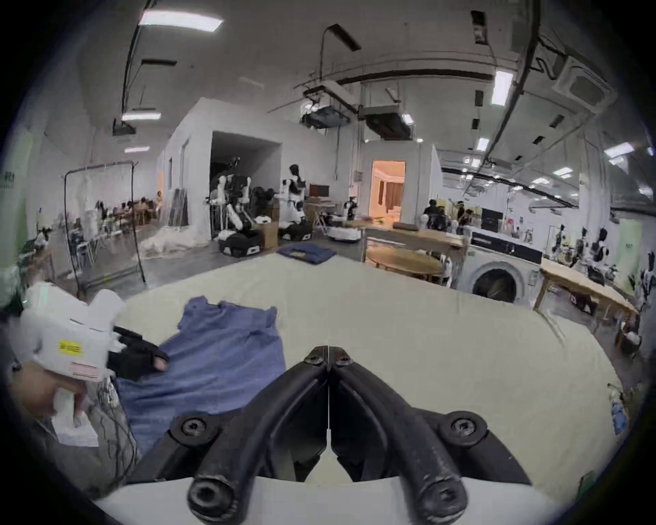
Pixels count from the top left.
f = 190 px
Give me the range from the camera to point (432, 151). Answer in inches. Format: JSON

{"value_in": 190}

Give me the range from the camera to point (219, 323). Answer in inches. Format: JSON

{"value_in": 18}

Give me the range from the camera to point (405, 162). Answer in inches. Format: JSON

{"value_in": 209}

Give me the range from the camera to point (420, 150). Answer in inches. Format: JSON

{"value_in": 195}

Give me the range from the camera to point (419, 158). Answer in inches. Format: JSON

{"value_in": 198}

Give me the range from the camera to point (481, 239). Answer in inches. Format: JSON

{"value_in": 39}

